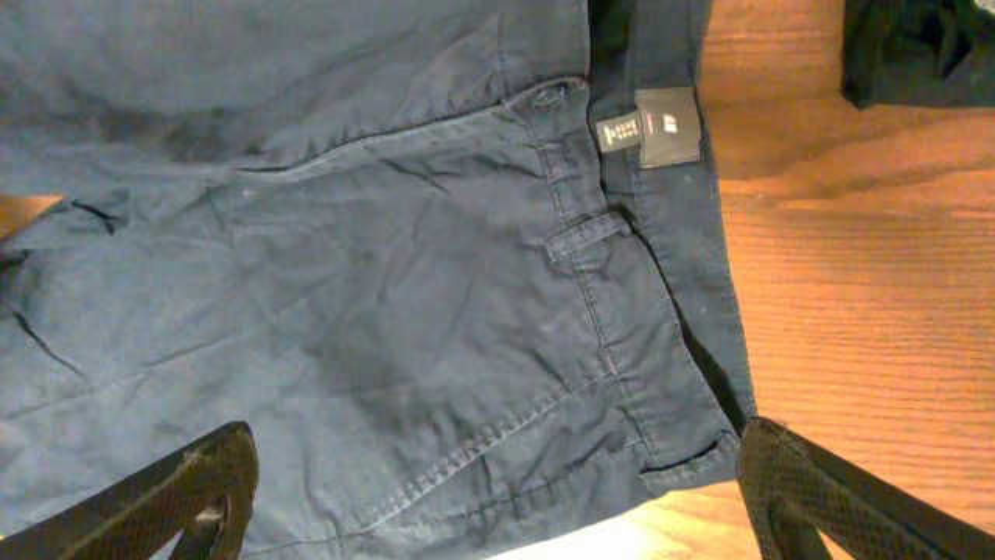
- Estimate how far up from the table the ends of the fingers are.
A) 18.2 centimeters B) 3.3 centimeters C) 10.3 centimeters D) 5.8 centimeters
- A
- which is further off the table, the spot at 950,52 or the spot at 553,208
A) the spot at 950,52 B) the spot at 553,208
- A
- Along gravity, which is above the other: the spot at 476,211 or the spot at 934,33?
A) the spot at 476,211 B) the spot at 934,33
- B
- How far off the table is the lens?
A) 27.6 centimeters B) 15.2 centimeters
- A
